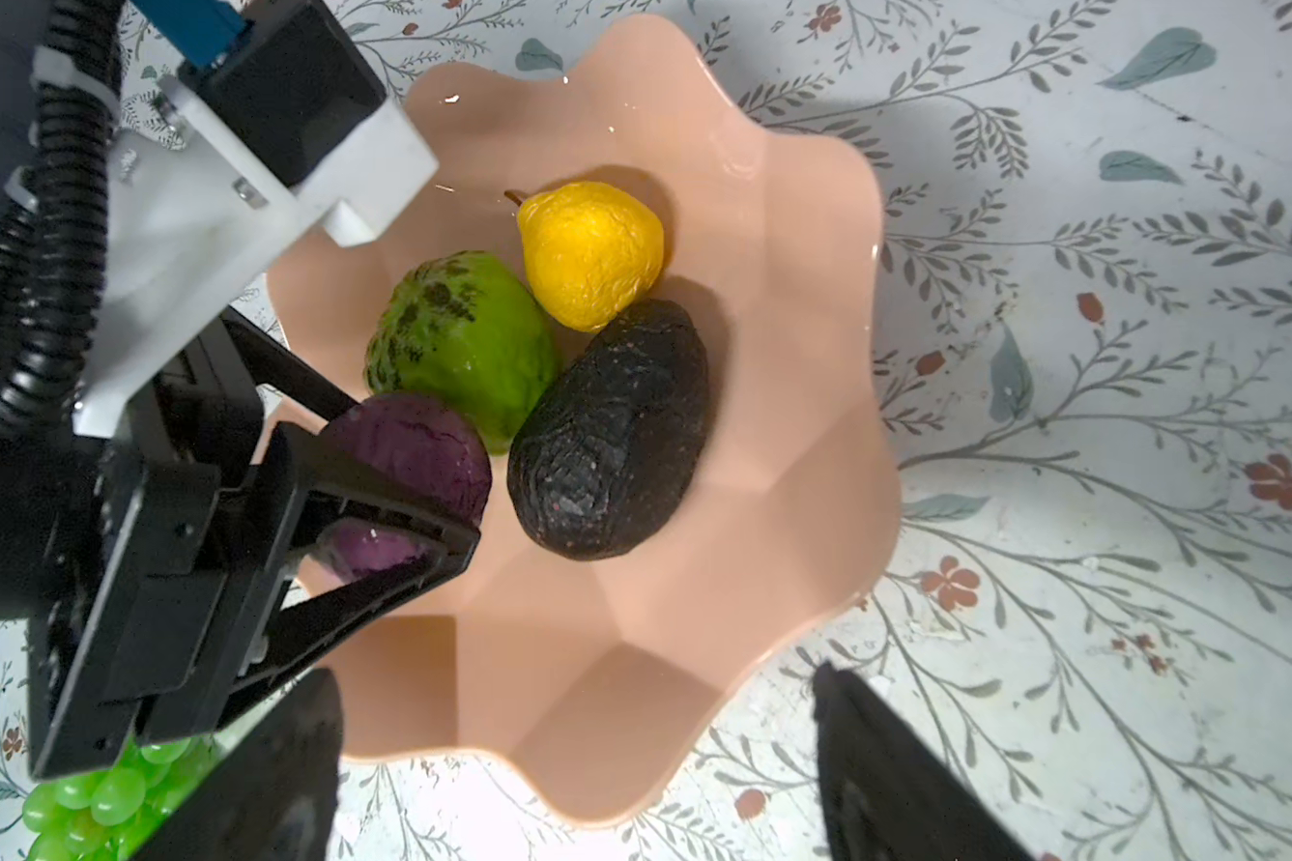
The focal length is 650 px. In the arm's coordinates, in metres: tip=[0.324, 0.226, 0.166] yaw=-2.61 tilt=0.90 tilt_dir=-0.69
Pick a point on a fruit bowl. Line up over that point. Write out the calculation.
Fruit bowl: pixel (782, 414)
Going straight down, the gripper lands at: (723, 654)
Offset right in the picture ~ 0.021 m
Offset up in the picture ~ 0.068 m
Picture right, in the arm's axes = (cos(yaw), sin(yaw)) = (cos(-2.61), sin(-2.61)) = (-0.862, -0.507)
Picture up, in the arm's axes = (-sin(yaw), cos(yaw)) = (0.507, -0.862)
Move = offset right * picture right + offset up * picture up = 0.021 * (-0.862, -0.507) + 0.068 * (0.507, -0.862) = (0.016, -0.069) m
New position = tip + move = (0.324, 0.226) + (0.016, -0.069) = (0.340, 0.157) m
Length of the move = sqrt(0.016**2 + (-0.069)**2) = 0.071 m
Lined up before moving (within 0.02 m)? 0.071 >= 0.02, so no
